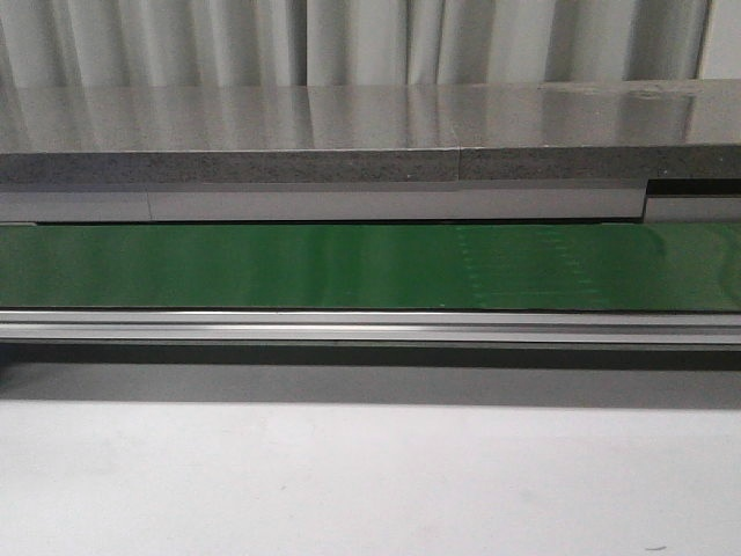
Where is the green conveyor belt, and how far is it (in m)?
(592, 266), 0.404 m
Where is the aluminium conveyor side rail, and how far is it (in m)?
(292, 327), 0.367 m
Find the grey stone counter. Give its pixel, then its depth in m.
(689, 130), 1.198 m
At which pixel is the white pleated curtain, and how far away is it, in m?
(44, 43), 1.272 m
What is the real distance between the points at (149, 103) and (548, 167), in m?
1.030
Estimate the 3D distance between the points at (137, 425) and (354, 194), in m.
0.401
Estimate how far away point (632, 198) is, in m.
0.674
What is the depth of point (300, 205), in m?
0.694
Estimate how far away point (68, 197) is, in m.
0.698
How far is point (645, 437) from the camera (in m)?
0.343
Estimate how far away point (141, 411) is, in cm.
37.4
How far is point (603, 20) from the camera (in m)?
1.190
